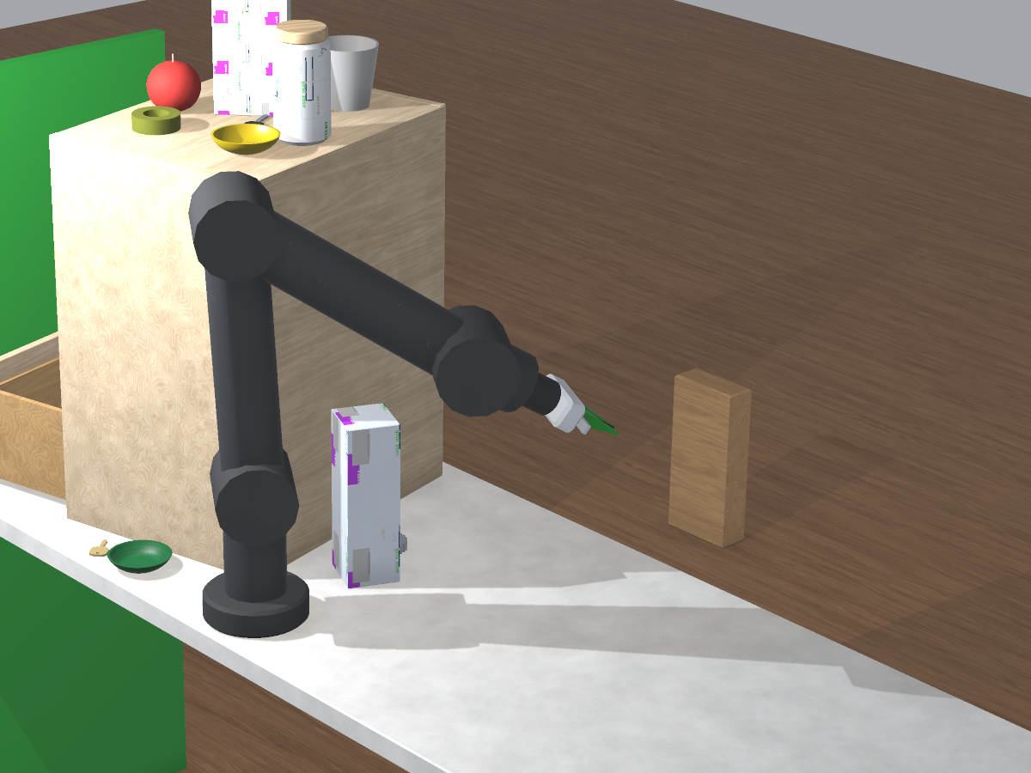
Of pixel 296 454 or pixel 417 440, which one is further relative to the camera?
pixel 417 440

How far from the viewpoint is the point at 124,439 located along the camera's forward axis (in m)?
3.515

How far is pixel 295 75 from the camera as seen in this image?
336.4 centimetres

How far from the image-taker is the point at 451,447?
571.4 cm

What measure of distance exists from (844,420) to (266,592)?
2737 millimetres

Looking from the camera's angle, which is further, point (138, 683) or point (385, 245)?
point (138, 683)

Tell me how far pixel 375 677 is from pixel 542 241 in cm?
371.1

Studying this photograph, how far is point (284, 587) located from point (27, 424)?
493 millimetres

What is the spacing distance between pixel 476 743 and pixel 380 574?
40.6 centimetres

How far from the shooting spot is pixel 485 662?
3.276 meters

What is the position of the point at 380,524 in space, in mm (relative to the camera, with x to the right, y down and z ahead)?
(-164, 167, 3428)

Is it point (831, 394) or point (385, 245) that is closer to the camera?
point (385, 245)

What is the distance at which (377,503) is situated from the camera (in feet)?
11.209

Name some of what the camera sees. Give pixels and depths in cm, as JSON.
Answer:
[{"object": "cup", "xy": [351, 71], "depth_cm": 351.1}, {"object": "box", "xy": [366, 495], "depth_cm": 340.7}]

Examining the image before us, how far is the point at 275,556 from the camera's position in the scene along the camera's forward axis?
3319 millimetres

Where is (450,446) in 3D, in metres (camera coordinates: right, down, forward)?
(-0.131, 0.121, 5.718)

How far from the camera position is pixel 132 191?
337.5 cm

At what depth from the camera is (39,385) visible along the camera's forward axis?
12.265ft
